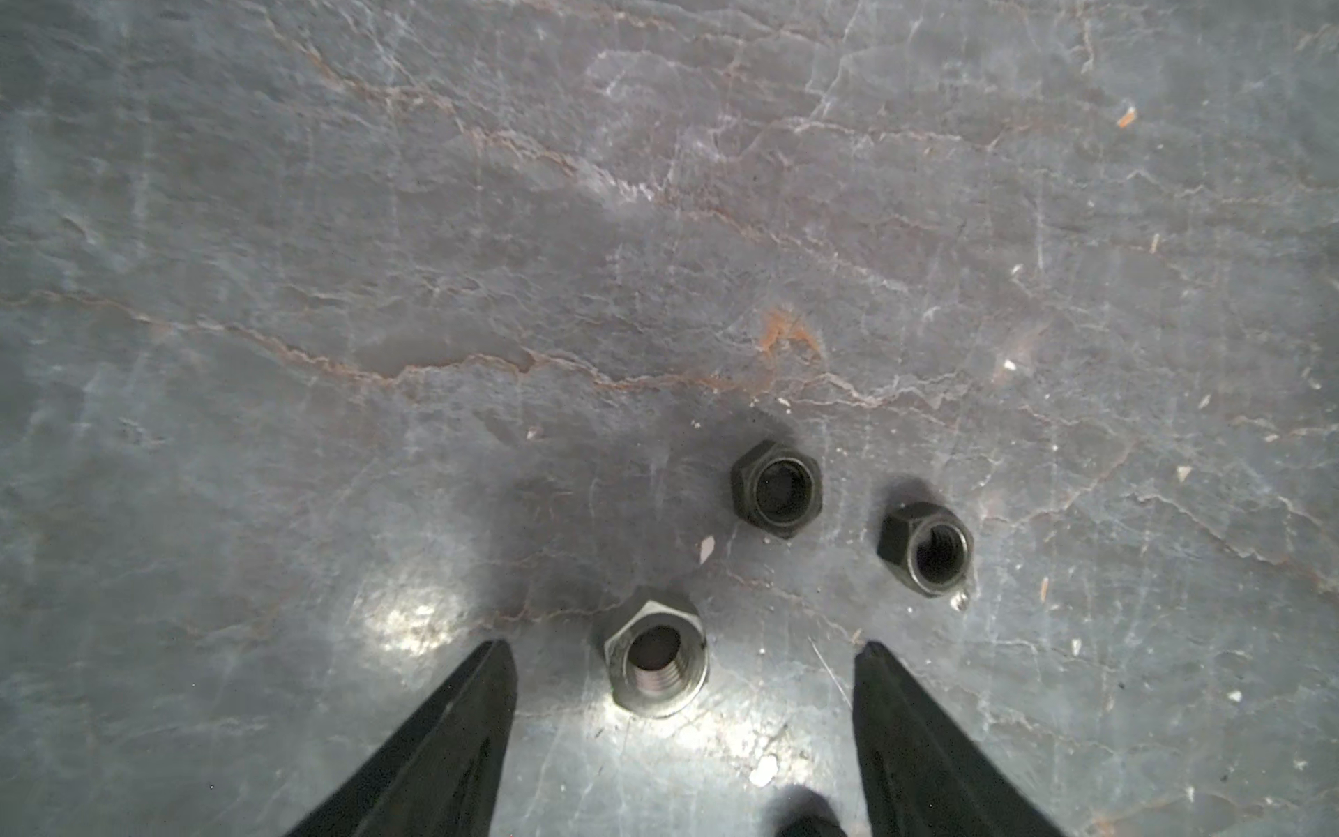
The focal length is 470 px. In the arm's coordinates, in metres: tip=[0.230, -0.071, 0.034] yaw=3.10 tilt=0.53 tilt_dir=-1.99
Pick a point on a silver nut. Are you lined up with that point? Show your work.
Silver nut: at (653, 626)
Going straight down, the gripper lands at: (659, 636)
Error right in the image ≈ -0.002 m
Error up in the image ≈ 0.002 m
Image right, in the arm's axes = (cos(yaw), sin(yaw)) = (cos(3.10), sin(3.10)) = (-0.999, 0.042)
Image up, in the arm's axes = (-sin(yaw), cos(yaw)) = (-0.042, -0.999)
Move = error right × image right + error up × image up = -0.002 × (-0.999, 0.042) + 0.002 × (-0.042, -0.999) = (0.002, -0.002) m
Goal = tip + move = (0.230, -0.071) + (0.002, -0.002) = (0.232, -0.073) m
Distance to move = √(0.002² + (-0.002)²) = 0.003 m
Lined up (within 0.02 m)? 0.003 < 0.02, so yes
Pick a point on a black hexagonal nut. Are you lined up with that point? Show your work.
Black hexagonal nut: at (774, 475)
Going straight down, the gripper lands at: (659, 636)
Error right in the image ≈ 0.031 m
Error up in the image ≈ 0.034 m
Image right, in the arm's axes = (cos(yaw), sin(yaw)) = (cos(3.10), sin(3.10)) = (-0.999, 0.042)
Image up, in the arm's axes = (-sin(yaw), cos(yaw)) = (-0.042, -0.999)
Move = error right × image right + error up × image up = 0.031 × (-0.999, 0.042) + 0.034 × (-0.042, -0.999) = (-0.032, -0.033) m
Goal = tip + move = (0.230, -0.071) + (-0.032, -0.033) = (0.198, -0.104) m
Distance to move = √((-0.032)² + (-0.033)²) = 0.046 m
Lined up (within 0.02 m)? 0.046 ≥ 0.02, so no
